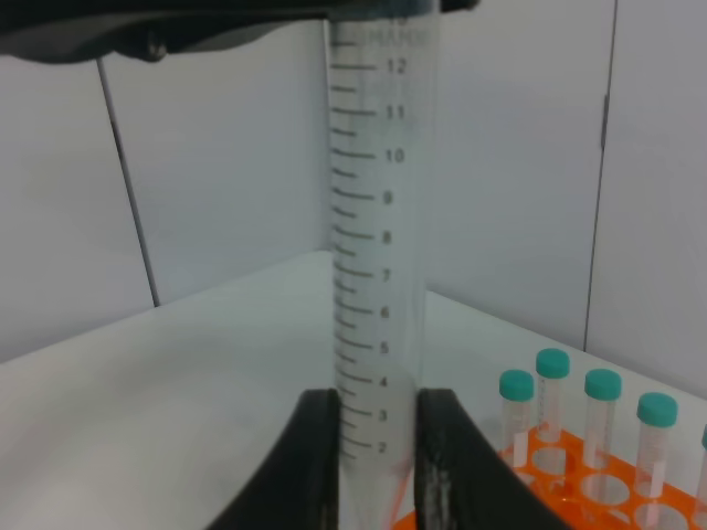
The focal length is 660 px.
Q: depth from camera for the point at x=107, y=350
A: The z-distance from the camera to the point at x=107, y=350 is 71.5cm.
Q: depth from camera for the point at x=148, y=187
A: The z-distance from the camera to the point at x=148, y=187 is 76.6cm.
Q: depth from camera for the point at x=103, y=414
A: The z-distance from the camera to the point at x=103, y=414 is 60.9cm.
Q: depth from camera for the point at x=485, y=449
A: The z-distance from the camera to the point at x=485, y=449 is 9.4cm.
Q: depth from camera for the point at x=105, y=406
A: The z-distance from the camera to the point at x=105, y=406 is 62.0cm.
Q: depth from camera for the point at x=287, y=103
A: The z-distance from the camera to the point at x=287, y=103 is 85.9cm.
